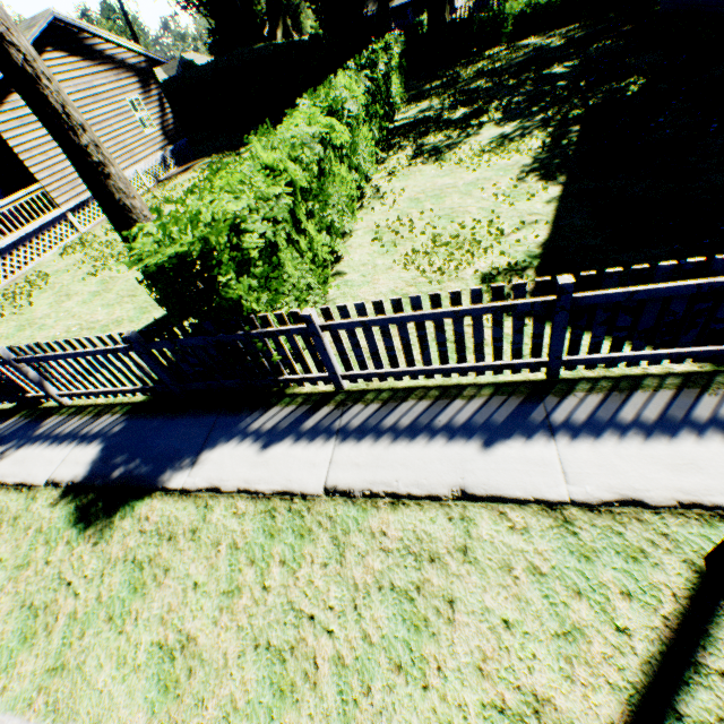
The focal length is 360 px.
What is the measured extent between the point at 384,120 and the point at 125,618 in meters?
13.6

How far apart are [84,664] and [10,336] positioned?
30.8 ft

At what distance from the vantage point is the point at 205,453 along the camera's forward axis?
4469 mm

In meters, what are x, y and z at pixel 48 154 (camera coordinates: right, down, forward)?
(-12.32, -8.14, 14.20)

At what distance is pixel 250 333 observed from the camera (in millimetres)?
4281

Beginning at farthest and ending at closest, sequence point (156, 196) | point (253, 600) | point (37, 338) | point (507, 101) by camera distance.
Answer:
1. point (156, 196)
2. point (507, 101)
3. point (37, 338)
4. point (253, 600)

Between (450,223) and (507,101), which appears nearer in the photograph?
(450,223)

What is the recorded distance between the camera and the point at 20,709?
2.96 meters

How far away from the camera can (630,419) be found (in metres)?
3.40

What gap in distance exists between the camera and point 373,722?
2.38 metres

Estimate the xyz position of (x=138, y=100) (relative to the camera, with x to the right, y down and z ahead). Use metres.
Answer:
(-11.50, -13.47, 18.62)

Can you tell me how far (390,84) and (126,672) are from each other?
18101 mm

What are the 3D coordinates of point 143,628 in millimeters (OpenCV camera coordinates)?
(-1918, 2334, 3172)

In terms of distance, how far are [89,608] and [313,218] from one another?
573cm

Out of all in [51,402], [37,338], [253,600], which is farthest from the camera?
[37,338]

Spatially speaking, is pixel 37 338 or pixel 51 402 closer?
pixel 51 402

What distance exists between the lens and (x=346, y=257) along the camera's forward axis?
748 centimetres

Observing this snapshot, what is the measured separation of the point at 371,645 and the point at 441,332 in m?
2.81

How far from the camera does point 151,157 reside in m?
19.0

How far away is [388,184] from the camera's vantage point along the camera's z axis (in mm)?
9891

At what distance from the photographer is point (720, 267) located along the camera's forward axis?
9.73 feet

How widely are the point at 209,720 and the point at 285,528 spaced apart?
4.46 ft

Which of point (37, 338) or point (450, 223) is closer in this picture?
point (450, 223)
